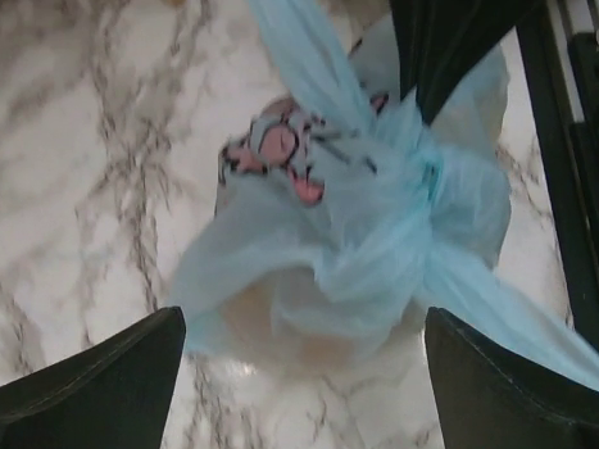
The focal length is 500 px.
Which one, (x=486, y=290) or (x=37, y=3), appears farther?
(x=37, y=3)

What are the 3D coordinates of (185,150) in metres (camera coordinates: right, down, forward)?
(-0.091, -0.058, 0.411)

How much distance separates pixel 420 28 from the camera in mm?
203

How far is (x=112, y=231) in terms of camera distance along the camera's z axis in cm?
38.5

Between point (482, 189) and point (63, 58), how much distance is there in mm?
382

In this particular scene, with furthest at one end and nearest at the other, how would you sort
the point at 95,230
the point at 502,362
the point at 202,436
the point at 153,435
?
the point at 95,230, the point at 202,436, the point at 153,435, the point at 502,362

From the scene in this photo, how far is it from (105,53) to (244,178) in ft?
0.872

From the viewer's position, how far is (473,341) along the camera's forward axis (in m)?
0.110

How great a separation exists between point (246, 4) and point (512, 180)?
281mm

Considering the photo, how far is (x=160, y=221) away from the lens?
38.8 centimetres

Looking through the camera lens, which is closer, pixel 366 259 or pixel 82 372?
pixel 82 372

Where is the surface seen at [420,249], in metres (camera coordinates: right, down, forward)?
(0.050, 0.010, 0.206)

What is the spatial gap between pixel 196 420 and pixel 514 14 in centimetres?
29.9

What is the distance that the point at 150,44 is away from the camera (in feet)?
1.476

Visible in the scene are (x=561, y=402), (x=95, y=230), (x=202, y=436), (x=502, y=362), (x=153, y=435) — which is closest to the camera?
(x=561, y=402)

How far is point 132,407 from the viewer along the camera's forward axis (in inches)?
4.37

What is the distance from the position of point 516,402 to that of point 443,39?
0.158 metres

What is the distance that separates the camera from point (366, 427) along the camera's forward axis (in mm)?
332

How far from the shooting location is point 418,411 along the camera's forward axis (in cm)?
33.6

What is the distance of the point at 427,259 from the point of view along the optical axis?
209 millimetres

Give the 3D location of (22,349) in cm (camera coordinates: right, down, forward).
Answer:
(-19.3, 8.7, 35.2)

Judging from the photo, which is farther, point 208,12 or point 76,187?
point 208,12
